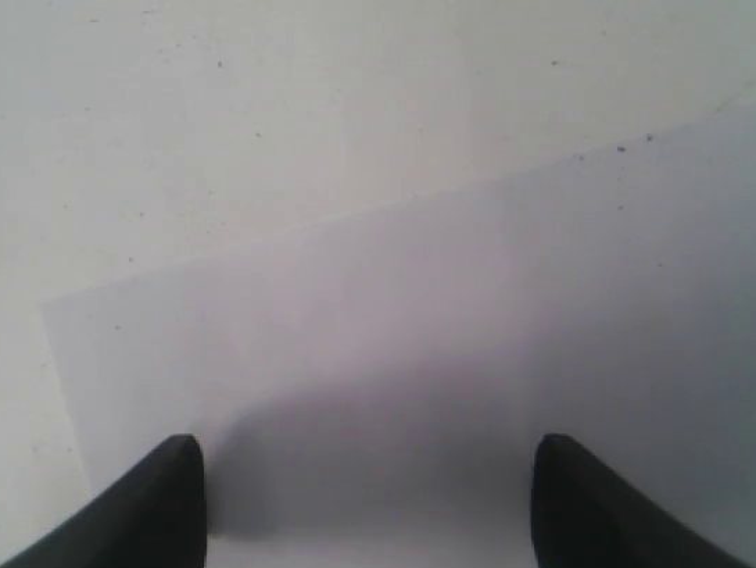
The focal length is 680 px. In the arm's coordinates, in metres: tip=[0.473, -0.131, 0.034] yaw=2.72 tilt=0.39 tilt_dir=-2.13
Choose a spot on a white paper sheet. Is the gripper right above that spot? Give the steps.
White paper sheet: pixel (369, 368)
Going straight down, the gripper lands at: (365, 472)
Gap right in the image ≈ 0.001 m
Gap up in the image ≈ 0.020 m
Image right, in the arm's axes = (cos(yaw), sin(yaw)) = (cos(2.72), sin(2.72)) = (-0.912, 0.409)
Image up, in the arm's axes = (-sin(yaw), cos(yaw)) = (-0.409, -0.912)
Move = gap right * image right + gap up * image up = 0.001 * (-0.912, 0.409) + 0.020 * (-0.409, -0.912) = (-0.009, -0.018) m
Target = tip + move = (0.473, -0.131) + (-0.009, -0.018) = (0.464, -0.149) m
Distance to move = sqrt((-0.009)^2 + (-0.018)^2) = 0.02012 m
Lined up (within 0.02 m)? 0.02012 >= 0.02, so no
